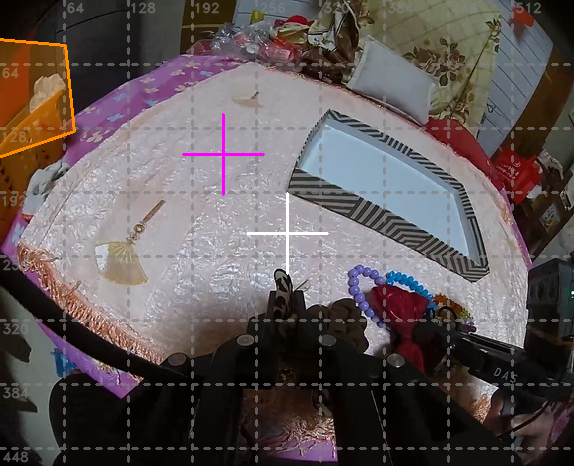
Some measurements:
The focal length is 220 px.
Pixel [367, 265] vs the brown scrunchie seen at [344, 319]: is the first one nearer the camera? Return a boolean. False
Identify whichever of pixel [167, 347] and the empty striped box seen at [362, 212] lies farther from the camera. empty striped box seen at [362, 212]
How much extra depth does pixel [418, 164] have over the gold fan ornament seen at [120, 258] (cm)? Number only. 20.1
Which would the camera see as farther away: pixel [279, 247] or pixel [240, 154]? pixel [240, 154]
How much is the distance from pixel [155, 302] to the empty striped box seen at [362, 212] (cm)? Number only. 22.8
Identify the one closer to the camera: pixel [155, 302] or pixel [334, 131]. pixel [155, 302]
